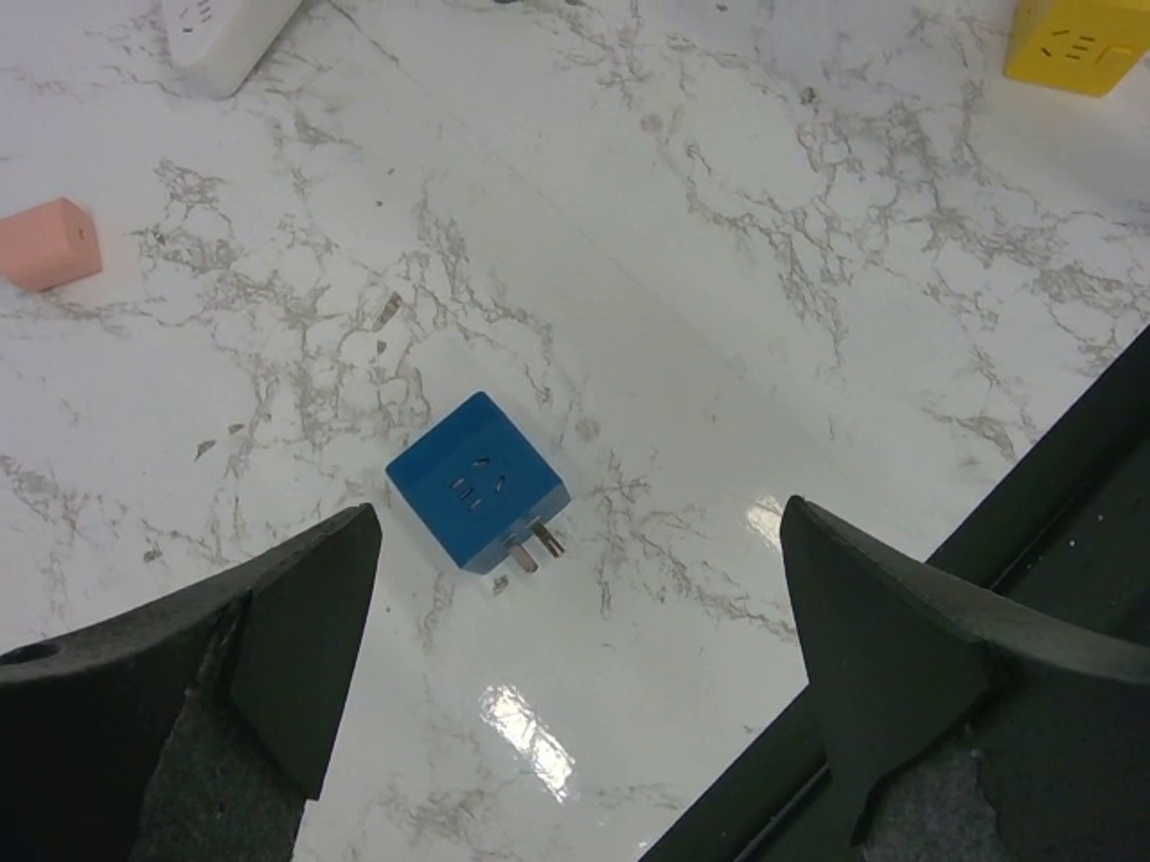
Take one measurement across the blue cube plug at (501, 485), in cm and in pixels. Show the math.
True size: about 5.9 cm
Endpoints: (435, 540), (539, 455)
Size in pixels = sqrt((539 - 435)^2 + (540 - 455)^2) = 134 px
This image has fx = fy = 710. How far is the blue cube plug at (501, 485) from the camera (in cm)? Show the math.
Distance from the camera = focal length * true size / size in pixels = 710 * 5.9 / 134 = 31.3 cm
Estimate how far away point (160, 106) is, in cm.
44.9
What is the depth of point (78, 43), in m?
0.466
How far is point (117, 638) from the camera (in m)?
0.080
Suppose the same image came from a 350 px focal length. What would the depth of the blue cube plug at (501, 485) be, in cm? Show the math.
Distance from the camera = focal length * true size / size in pixels = 350 * 5.9 / 134 = 15.4 cm
